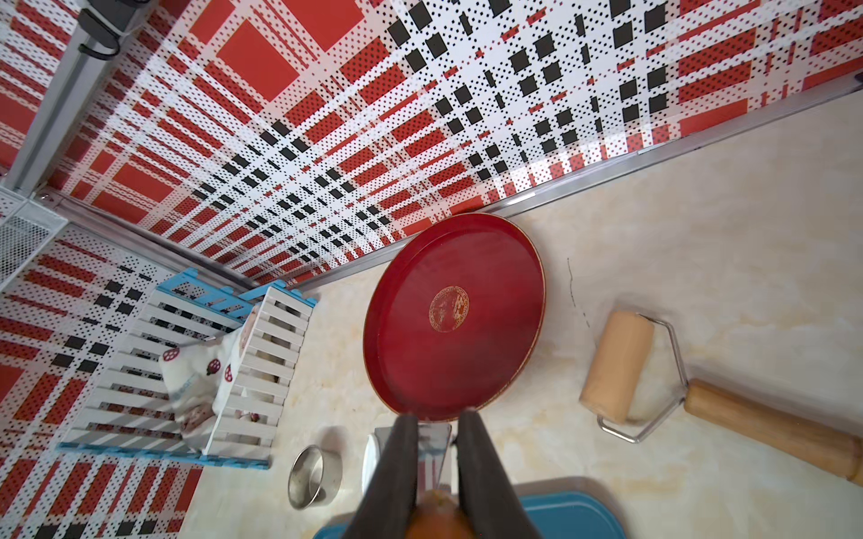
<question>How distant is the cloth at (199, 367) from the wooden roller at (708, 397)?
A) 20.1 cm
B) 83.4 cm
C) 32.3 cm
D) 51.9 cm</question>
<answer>B) 83.4 cm</answer>
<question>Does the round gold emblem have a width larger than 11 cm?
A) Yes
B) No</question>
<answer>B) No</answer>
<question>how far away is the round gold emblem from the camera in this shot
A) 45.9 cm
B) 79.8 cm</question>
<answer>A) 45.9 cm</answer>
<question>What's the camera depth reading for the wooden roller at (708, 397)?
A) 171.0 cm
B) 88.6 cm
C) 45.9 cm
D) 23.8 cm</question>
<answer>D) 23.8 cm</answer>
